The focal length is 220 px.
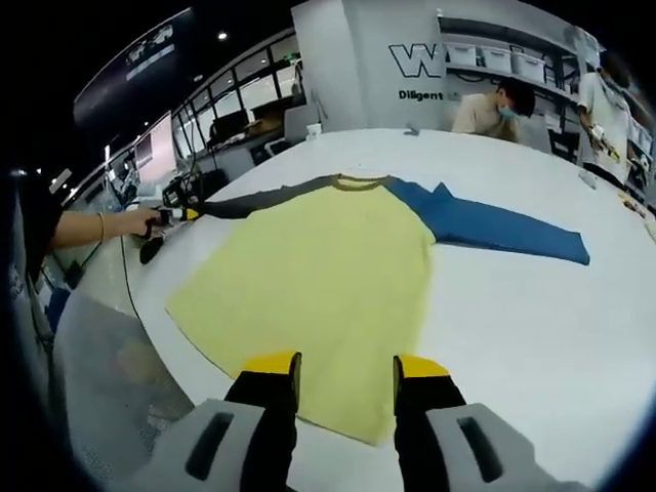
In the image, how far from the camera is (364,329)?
204 millimetres

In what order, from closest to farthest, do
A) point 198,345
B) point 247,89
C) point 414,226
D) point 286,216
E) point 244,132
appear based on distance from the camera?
point 198,345, point 414,226, point 286,216, point 244,132, point 247,89

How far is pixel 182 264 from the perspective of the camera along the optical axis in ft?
1.19

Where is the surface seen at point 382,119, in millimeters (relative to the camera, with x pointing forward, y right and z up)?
(2267, 548, 1709)

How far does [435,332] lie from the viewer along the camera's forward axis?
0.19 metres

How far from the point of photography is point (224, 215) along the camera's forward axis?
19.15 inches

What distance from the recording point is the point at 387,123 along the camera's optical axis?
228.0 cm

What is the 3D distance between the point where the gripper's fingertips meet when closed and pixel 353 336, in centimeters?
7.6

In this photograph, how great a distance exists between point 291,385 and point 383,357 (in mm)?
126

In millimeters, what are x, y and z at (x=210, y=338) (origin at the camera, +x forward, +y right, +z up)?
(221, -158, -102)

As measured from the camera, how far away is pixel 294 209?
16.00 inches

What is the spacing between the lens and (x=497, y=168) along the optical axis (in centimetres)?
45.1

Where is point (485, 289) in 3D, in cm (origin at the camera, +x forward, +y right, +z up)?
(20.7, 16.9, -3.8)

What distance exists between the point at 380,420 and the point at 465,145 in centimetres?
86.1

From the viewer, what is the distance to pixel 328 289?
0.25 meters

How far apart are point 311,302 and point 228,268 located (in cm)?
16.9

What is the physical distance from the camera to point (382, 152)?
24.76 inches

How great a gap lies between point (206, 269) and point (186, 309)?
0.09 meters

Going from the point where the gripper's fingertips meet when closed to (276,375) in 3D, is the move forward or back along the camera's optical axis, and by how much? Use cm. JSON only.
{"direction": "back", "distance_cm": 4.7}

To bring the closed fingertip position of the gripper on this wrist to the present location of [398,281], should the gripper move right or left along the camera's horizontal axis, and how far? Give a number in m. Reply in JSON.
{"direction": "right", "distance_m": 0.056}

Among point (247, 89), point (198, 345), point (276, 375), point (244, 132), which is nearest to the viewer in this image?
point (276, 375)

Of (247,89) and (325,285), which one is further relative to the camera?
(247,89)

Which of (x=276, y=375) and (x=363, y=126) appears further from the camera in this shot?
(x=363, y=126)

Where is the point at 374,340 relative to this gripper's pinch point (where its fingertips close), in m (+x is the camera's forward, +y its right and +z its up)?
(0.065, 0.023, -0.024)

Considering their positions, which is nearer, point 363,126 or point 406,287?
point 406,287

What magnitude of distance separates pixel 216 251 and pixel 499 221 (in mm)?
501

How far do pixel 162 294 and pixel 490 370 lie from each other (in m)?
0.50
